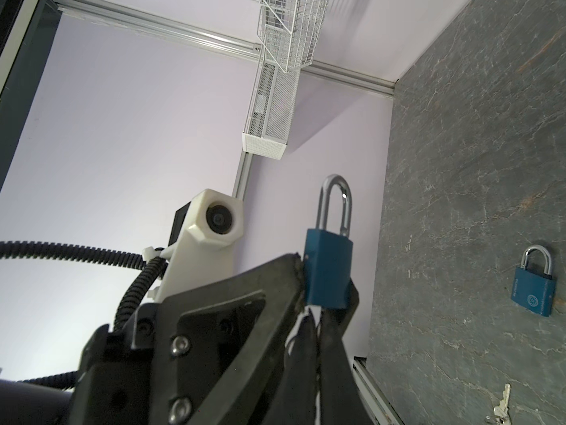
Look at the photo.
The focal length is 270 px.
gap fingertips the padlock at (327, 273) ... 2 centimetres.
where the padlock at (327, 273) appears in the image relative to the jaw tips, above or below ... Above.
